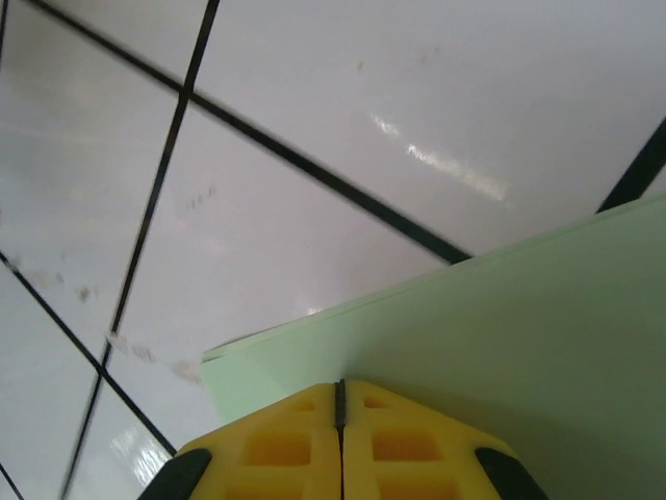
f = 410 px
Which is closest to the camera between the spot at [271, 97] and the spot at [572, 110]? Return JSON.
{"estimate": "spot at [572, 110]"}
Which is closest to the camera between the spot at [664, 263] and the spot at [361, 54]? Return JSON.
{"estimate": "spot at [664, 263]"}
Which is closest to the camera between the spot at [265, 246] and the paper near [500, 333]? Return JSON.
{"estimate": "paper near [500, 333]"}
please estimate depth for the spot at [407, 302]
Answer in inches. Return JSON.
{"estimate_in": 3.3}
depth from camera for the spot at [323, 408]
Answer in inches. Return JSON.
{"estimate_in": 3.0}
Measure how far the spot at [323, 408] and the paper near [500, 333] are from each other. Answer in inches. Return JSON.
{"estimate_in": 1.4}
